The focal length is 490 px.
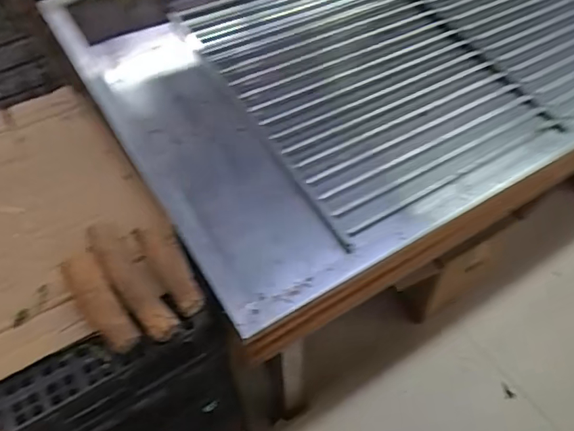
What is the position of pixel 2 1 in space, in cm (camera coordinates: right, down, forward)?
(-63.0, -47.5, 114.4)

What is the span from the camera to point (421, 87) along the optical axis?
3.381ft

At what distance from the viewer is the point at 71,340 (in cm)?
71.0

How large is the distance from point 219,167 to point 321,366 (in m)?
0.710

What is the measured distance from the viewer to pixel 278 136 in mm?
946

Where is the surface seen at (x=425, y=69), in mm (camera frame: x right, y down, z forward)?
(301, -314, 1056)

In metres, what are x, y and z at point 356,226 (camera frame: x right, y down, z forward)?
(0.121, 0.019, 0.851)

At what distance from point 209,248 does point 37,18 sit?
664 millimetres

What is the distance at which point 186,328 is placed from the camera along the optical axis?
701 millimetres

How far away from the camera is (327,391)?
1355 mm

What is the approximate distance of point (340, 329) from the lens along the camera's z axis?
1371 millimetres

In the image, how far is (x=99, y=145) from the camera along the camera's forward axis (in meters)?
0.894

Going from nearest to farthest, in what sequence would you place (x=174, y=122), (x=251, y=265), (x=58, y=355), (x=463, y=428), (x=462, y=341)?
(x=58, y=355), (x=251, y=265), (x=174, y=122), (x=463, y=428), (x=462, y=341)

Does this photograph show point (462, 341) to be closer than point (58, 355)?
No

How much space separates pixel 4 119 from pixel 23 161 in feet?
0.408

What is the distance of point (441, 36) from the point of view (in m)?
1.091

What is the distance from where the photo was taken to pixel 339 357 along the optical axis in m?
1.366

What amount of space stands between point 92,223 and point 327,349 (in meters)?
0.795

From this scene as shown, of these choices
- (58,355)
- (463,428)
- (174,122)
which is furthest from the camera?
(463,428)

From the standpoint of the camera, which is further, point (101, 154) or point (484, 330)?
point (484, 330)

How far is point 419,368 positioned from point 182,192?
90.5 cm

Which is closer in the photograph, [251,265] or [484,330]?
[251,265]

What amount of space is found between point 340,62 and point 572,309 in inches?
41.30
